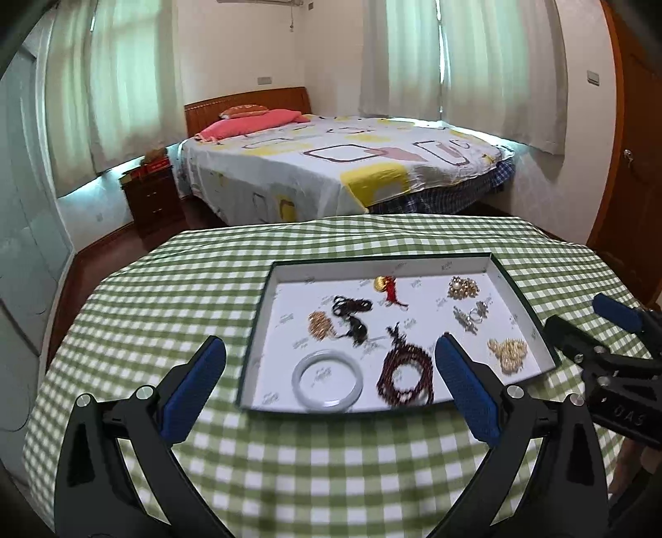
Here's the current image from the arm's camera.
How much distance lies between the dark wooden nightstand located at (151, 195) and the gold brooch located at (462, 288), point to point?
=> 83.3 inches
How much distance lies between point (344, 455) and the red tassel located at (389, 288), point to point?
=> 8.7 inches
How much distance lies between the bed located at (339, 166) and point (325, 325), point to point?
=> 18.0 inches
How much distance lies between the round table located at (166, 298) and point (266, 230), point to point?
=> 9.4 inches
